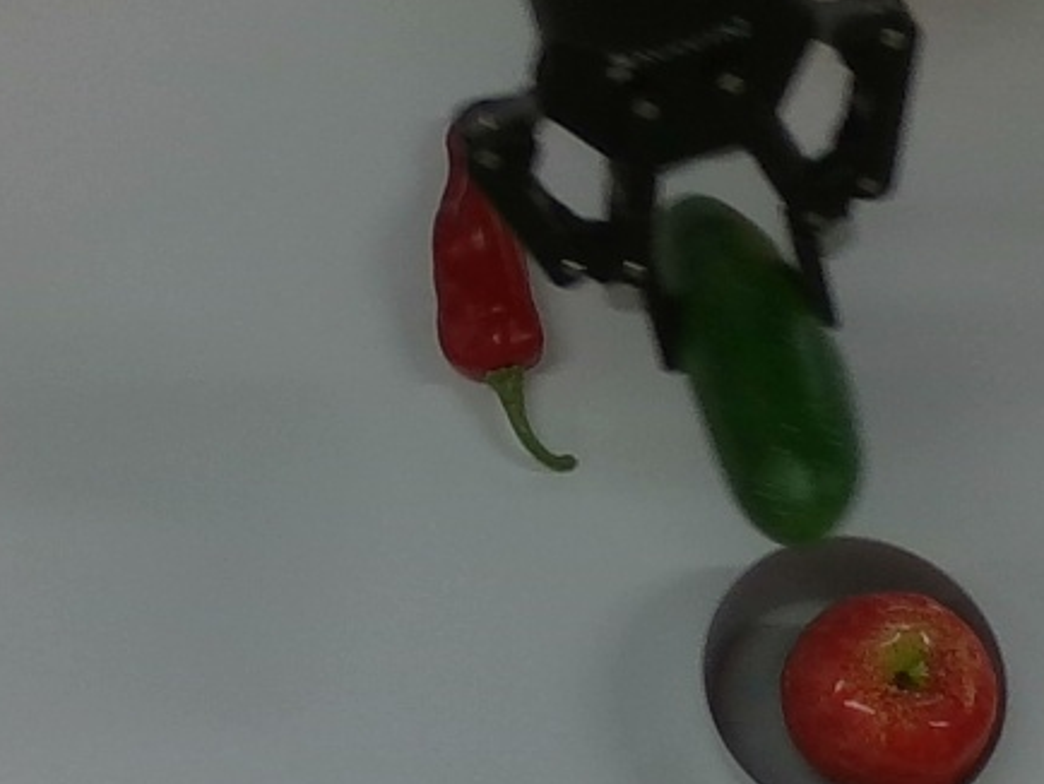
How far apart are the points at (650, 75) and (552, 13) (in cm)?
4.2
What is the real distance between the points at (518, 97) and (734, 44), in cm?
6.4
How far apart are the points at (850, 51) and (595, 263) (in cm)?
9.9
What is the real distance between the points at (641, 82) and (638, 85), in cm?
0.3
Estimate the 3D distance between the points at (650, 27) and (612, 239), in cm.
8.6
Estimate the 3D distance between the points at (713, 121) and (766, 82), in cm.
1.9
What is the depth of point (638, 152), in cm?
62.3
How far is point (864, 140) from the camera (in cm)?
63.1
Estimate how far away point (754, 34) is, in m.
0.609
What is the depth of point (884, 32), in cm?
61.0
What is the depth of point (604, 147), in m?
0.627
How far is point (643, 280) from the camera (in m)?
0.657
